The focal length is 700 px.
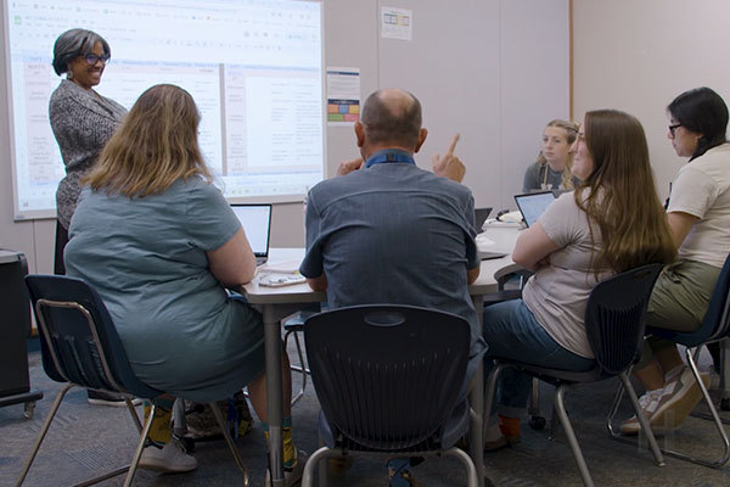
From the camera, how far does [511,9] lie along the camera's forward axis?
566 cm

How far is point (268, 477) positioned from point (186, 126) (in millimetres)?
1064

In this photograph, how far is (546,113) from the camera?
19.6ft

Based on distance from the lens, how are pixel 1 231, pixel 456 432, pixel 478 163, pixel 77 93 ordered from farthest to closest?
pixel 478 163 > pixel 1 231 > pixel 77 93 > pixel 456 432

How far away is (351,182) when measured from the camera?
1.69 m

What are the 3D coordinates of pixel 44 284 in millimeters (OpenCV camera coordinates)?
(-841, 107, 1846)

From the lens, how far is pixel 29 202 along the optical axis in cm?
387

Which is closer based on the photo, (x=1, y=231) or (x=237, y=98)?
(x=1, y=231)

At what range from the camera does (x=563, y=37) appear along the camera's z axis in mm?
6008

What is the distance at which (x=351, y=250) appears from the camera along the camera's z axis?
1.64 meters

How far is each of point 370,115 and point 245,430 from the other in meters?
1.46

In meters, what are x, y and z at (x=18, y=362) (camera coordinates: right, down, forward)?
(-1.44, 0.49, 2.92)

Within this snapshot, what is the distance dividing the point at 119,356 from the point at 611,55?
5068 mm

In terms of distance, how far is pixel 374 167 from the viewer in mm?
1719

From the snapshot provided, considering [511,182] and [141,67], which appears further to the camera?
[511,182]

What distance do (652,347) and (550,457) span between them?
0.71 m

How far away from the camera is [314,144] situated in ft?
15.8

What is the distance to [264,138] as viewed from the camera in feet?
15.2

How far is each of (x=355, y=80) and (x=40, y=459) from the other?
327 centimetres

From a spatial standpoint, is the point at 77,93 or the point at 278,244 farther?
the point at 278,244

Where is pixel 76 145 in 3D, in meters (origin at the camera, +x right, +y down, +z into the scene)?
(-1.20, -0.41, 2.91)

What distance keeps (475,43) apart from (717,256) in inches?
136

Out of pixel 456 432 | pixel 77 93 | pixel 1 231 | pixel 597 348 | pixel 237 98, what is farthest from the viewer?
pixel 237 98
